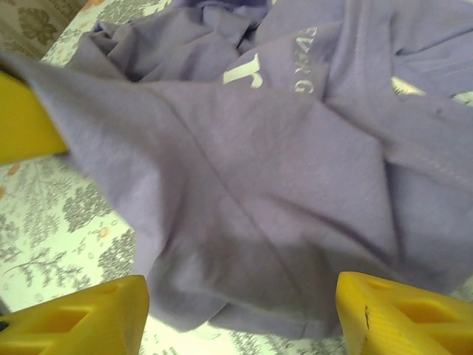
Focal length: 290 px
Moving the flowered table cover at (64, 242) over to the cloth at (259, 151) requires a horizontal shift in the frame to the right.
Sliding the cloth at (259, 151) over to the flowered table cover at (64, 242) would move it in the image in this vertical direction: down.
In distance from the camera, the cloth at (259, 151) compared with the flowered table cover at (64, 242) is closer.
